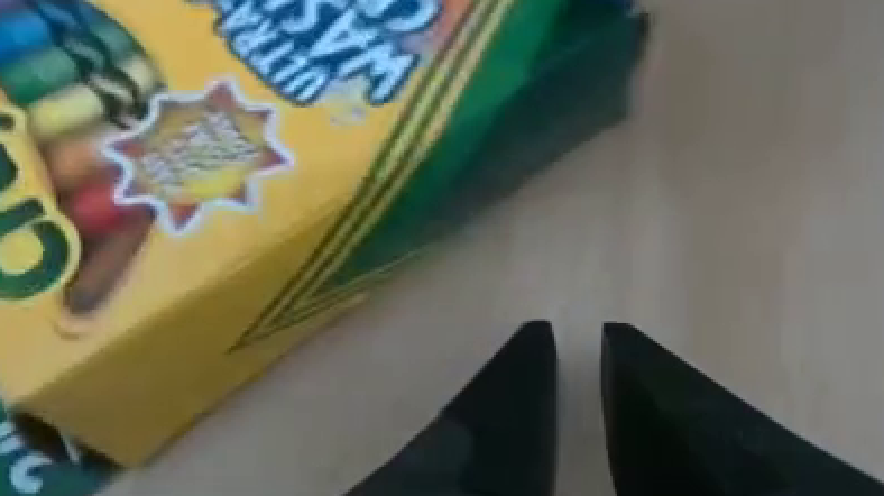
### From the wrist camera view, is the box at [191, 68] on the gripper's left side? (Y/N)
Y

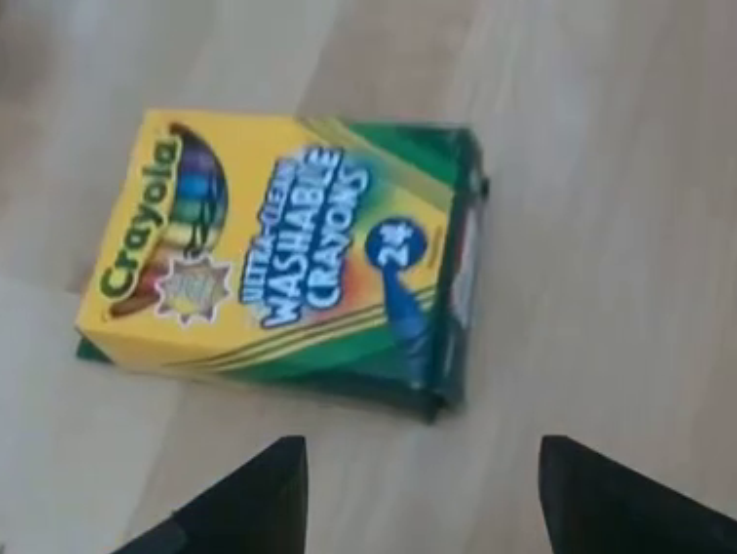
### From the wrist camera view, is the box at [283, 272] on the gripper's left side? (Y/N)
Y

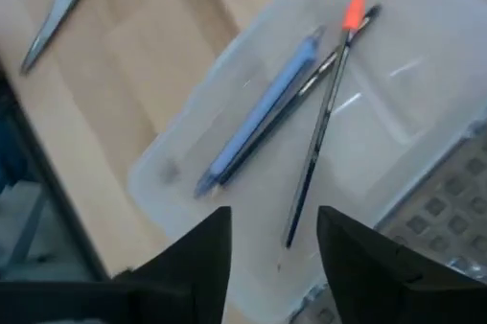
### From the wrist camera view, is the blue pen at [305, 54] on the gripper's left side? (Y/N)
N

